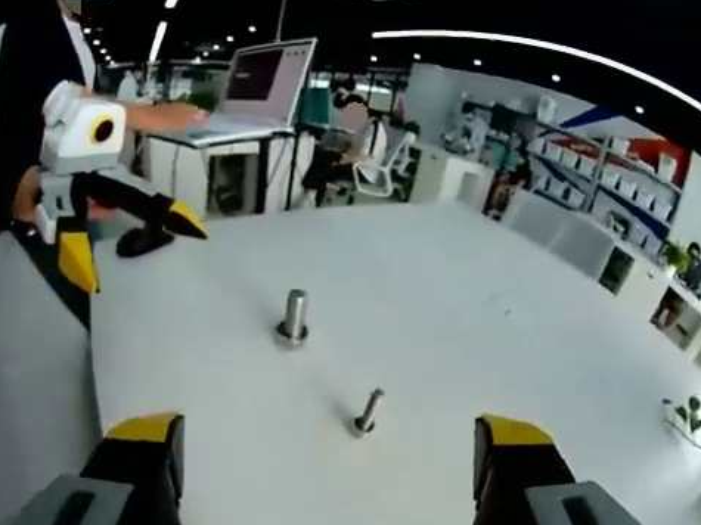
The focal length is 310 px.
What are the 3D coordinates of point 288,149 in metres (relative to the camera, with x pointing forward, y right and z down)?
(2.094, -0.423, -0.807)

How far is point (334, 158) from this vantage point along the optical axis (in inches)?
90.66

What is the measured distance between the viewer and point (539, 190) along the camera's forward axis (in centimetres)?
361.5

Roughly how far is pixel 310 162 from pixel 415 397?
7.293ft

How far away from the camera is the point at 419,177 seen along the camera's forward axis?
3.116 meters

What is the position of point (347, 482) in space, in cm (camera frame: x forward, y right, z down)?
(21.0, 0.2, 17.9)

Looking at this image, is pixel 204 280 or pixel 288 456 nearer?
pixel 288 456

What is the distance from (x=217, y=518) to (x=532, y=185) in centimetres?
451.8

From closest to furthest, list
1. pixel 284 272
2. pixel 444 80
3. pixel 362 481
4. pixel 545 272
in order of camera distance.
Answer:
1. pixel 362 481
2. pixel 284 272
3. pixel 545 272
4. pixel 444 80

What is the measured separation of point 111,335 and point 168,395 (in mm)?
121

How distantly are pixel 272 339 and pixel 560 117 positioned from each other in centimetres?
469.5

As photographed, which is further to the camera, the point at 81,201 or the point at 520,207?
the point at 520,207

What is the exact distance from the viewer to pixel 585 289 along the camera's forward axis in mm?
715

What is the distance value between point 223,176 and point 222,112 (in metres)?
1.713

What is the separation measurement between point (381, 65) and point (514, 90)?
6.526 feet

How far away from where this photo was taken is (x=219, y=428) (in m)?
0.227

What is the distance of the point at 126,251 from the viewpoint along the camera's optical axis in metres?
0.416

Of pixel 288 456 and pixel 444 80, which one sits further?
pixel 444 80

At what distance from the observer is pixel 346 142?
2369 millimetres

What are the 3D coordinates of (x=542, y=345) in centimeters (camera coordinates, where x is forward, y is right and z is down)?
(43.8, 32.3, 13.0)

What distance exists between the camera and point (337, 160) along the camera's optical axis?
2302 mm

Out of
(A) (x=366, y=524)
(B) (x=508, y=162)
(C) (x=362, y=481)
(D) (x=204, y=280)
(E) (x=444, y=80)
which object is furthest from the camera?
(E) (x=444, y=80)

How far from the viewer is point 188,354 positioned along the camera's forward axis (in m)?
0.291
